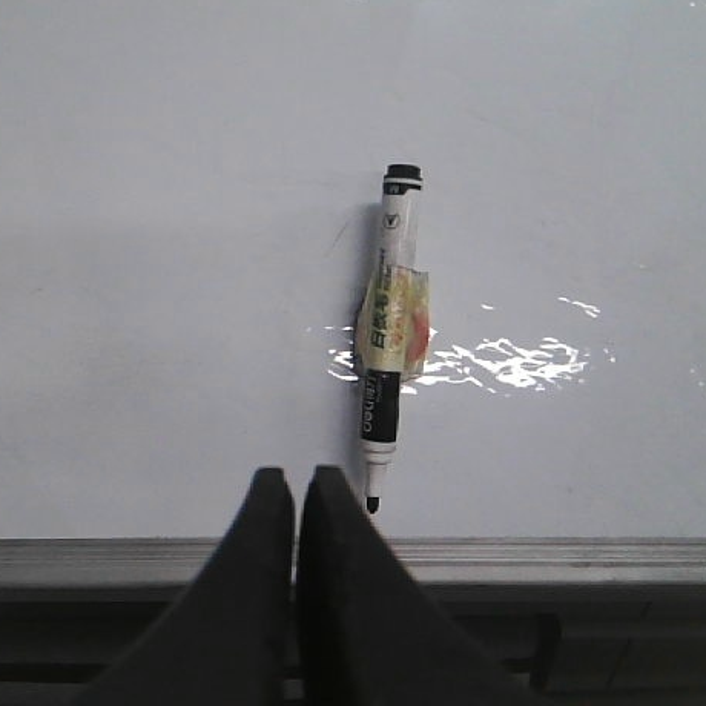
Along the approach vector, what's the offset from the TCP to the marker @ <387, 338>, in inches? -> roughly 7 inches
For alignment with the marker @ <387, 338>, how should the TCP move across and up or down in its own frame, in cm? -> 4 centimeters to the right / 4 centimeters down
